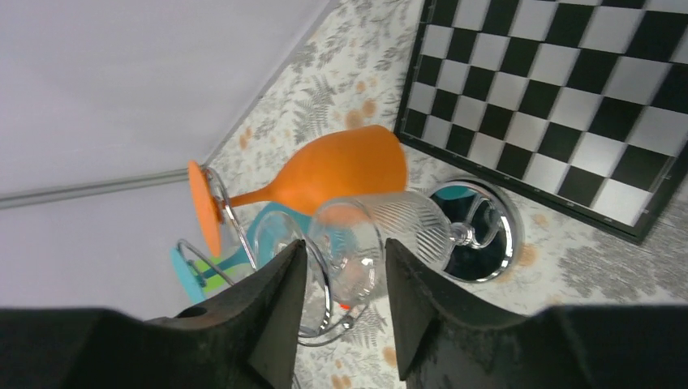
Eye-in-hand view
Which is farther out, the spot at pixel (667, 50) or the spot at pixel (418, 80)?

The spot at pixel (418, 80)

distance from camera to the spot at pixel (531, 54)? Report lengths in millimeters. No need to be exact. Don't use digits.

Three hundred sixty-five millimetres

Tell me how far into the scene the spot at pixel (650, 203) sits, measured from the camera. Report lengths in millimeters. No need to be exact. Don't use digits.

Three hundred twenty-one millimetres

Looking at this photo, what's the depth of the spot at pixel (346, 124)? Report lengths in millimeters. No need to be exact. Don't use digits.

Six hundred seven millimetres

